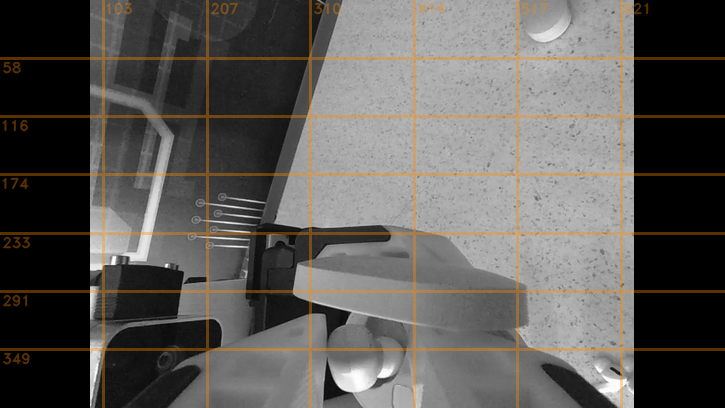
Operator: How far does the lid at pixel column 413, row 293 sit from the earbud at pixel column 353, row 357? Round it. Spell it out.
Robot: four centimetres
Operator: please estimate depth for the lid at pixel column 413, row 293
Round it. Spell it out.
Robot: six centimetres
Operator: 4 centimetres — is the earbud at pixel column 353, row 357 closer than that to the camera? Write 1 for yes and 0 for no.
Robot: 0
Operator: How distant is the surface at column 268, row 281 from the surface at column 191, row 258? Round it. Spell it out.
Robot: sixty-four centimetres
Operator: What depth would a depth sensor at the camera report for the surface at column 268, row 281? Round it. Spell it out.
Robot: thirteen centimetres
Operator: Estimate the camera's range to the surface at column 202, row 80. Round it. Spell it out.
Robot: fifty-eight centimetres
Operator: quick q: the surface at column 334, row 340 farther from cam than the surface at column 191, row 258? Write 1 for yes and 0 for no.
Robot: 0
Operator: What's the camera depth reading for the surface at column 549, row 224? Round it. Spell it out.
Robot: thirty-one centimetres
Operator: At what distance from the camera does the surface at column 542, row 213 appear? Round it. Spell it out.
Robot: thirty-two centimetres
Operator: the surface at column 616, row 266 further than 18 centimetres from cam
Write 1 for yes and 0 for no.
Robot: 1
